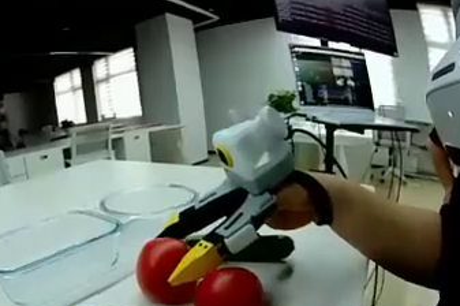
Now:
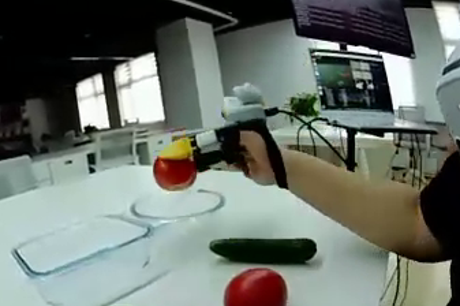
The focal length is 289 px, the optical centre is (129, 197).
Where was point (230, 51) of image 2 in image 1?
[209, 47]
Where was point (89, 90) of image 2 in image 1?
[67, 85]
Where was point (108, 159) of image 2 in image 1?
[84, 153]
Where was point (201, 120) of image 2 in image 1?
[178, 116]
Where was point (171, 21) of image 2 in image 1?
[151, 16]
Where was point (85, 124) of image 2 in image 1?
[62, 119]
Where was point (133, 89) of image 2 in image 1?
[110, 84]
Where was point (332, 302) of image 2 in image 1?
[310, 302]
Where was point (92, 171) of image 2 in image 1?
[67, 166]
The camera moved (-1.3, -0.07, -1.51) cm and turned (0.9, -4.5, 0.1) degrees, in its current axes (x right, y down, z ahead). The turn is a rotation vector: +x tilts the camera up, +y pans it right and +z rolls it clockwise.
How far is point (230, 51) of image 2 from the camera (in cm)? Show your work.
Match in image 1: (209, 47)
Lens distortion: too large to triangulate
Estimated depth ≈ 457.7 cm
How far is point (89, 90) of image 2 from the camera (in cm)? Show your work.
Match in image 1: (67, 85)
Lens distortion: too large to triangulate
Estimated depth ≈ 462.4 cm
